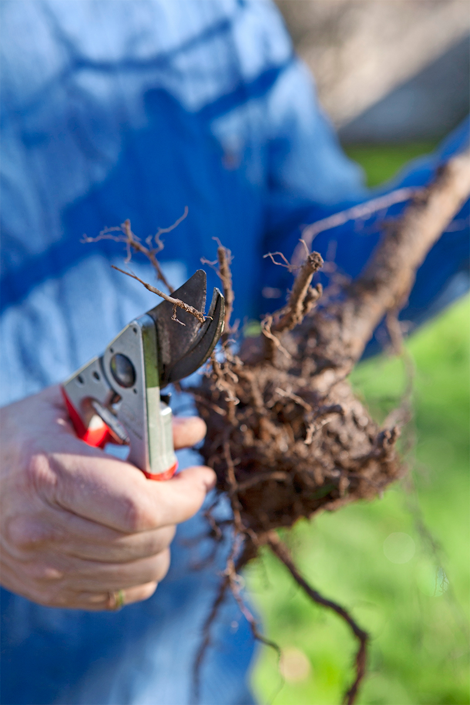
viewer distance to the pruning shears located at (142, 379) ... 38.8 centimetres
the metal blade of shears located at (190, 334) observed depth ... 37.2 centimetres
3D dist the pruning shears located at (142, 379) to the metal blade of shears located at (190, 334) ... 3.9 centimetres
